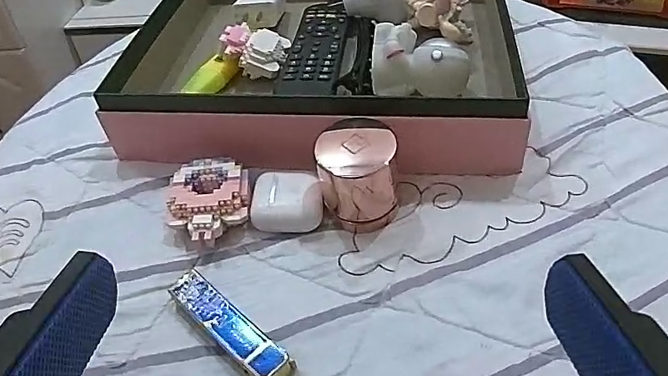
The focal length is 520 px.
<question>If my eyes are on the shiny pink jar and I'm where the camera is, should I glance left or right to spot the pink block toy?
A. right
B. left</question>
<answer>B</answer>
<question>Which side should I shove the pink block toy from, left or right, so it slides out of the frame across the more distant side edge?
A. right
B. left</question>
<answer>B</answer>
